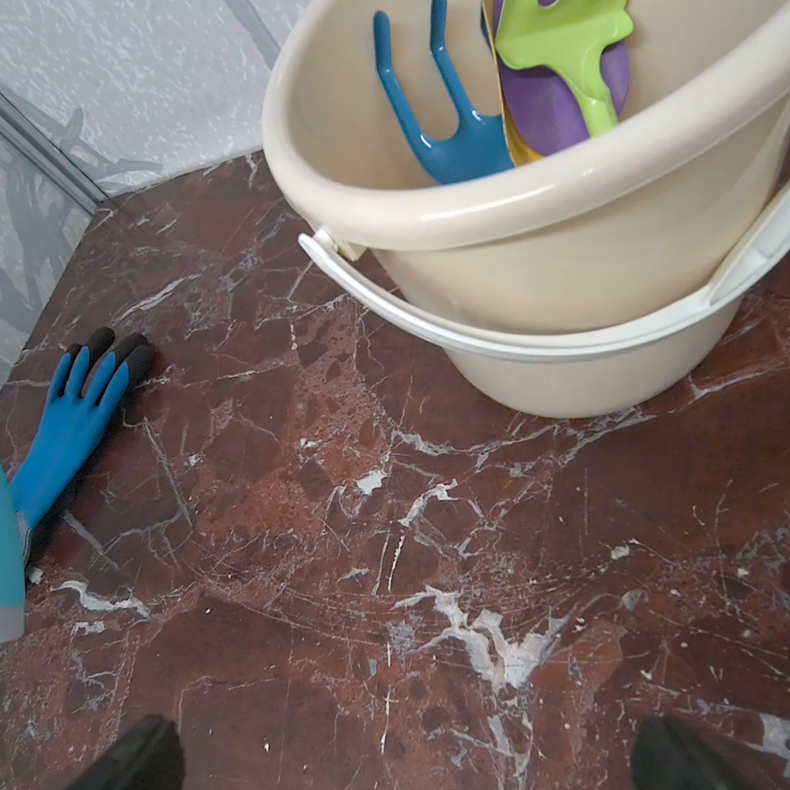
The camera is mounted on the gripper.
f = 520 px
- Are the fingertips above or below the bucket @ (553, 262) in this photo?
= below
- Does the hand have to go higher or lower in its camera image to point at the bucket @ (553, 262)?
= up
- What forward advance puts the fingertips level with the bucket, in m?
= 0.115
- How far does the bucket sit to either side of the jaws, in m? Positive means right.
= 0.047
